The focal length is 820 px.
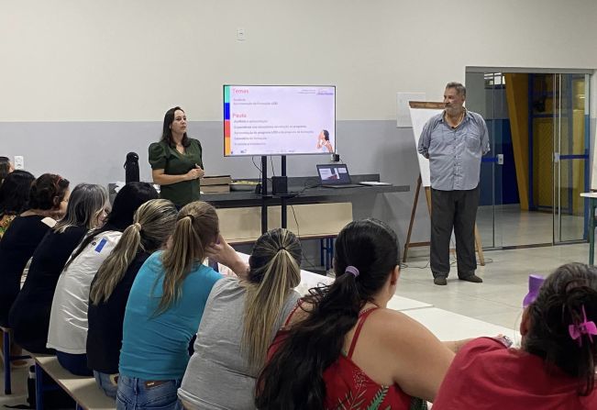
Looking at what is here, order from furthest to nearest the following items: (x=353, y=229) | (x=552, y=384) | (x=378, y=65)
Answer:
(x=378, y=65), (x=353, y=229), (x=552, y=384)

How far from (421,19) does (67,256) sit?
5.89m

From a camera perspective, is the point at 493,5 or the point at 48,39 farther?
the point at 493,5

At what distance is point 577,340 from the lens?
1.56 meters

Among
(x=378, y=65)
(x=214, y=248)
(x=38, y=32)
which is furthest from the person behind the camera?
(x=378, y=65)

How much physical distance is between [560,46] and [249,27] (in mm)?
3976

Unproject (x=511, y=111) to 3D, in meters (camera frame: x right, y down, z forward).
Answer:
(3.31, -1.46, 12.72)

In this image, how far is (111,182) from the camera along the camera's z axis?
7.34 metres

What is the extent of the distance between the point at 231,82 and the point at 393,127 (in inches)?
74.8

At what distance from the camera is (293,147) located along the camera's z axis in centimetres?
750

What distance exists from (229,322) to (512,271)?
607 centimetres

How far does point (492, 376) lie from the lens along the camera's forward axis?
1.67m

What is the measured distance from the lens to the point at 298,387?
6.68ft

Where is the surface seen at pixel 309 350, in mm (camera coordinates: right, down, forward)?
(28, 367, 2055)

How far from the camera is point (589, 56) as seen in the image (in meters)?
9.81

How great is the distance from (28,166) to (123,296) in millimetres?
4260

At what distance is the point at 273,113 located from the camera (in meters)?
7.40

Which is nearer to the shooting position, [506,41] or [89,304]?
[89,304]

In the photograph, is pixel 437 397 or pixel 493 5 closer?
pixel 437 397

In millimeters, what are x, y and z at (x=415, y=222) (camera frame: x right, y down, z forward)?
(1274, 189, 8867)

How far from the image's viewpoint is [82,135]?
284 inches

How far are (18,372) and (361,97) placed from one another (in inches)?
186

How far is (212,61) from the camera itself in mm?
7695
